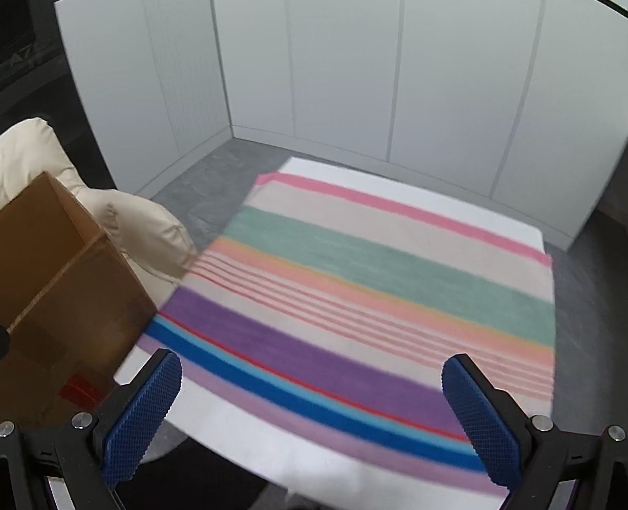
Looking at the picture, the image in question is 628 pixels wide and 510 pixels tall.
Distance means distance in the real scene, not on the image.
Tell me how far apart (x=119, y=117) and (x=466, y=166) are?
1410 mm

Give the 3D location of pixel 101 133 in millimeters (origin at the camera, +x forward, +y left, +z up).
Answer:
(965, 830, 486)

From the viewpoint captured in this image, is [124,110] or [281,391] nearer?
[281,391]

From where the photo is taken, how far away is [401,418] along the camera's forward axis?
1.024 ft

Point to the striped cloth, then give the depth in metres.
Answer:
(360, 300), 0.420 metres

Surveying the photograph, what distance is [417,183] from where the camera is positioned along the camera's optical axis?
1308 mm

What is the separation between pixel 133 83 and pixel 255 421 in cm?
130.1

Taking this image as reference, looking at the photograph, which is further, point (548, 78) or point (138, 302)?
point (548, 78)

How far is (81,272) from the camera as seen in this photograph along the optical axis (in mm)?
266

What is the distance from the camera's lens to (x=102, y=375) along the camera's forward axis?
33.9 cm

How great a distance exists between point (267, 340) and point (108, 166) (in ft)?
3.756

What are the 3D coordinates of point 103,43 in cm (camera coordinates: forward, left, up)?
(77.0, 77.5, 79.4)

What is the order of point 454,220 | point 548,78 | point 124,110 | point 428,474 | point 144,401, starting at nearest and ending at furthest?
point 144,401 < point 428,474 < point 454,220 < point 548,78 < point 124,110

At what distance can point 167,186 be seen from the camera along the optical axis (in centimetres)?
140.0

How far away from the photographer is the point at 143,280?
1.653 feet

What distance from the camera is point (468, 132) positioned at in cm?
102.2

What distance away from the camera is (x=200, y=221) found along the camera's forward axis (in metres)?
1.226

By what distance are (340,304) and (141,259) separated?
36.4 cm
